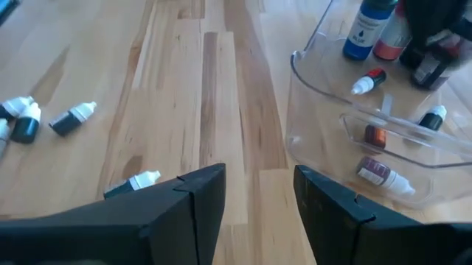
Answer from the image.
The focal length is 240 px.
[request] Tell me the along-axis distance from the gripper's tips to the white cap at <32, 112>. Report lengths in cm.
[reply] 15.2
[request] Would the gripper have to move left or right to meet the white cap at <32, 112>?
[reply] left
